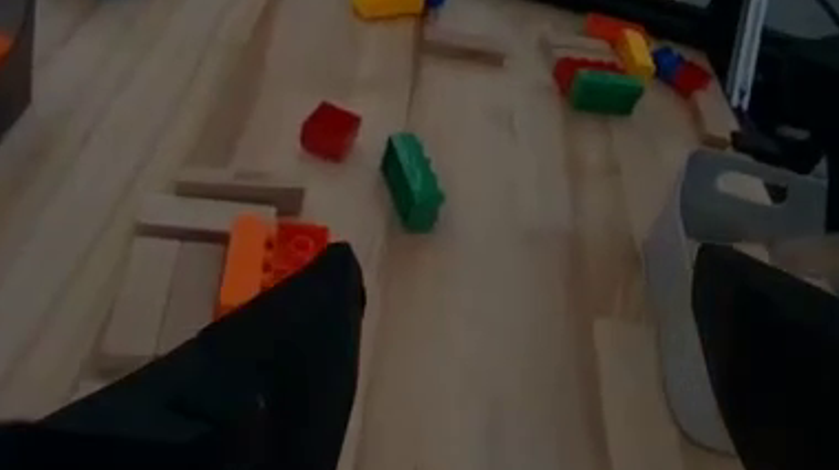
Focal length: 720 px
To keep a napkin apart from the plain tan wooden block at (x=199, y=184), which side of the photo, left or right, should it be placed on? Right
Shifting the gripper to the camera's right: is that moving closer to the plain tan wooden block at (x=199, y=184)? No
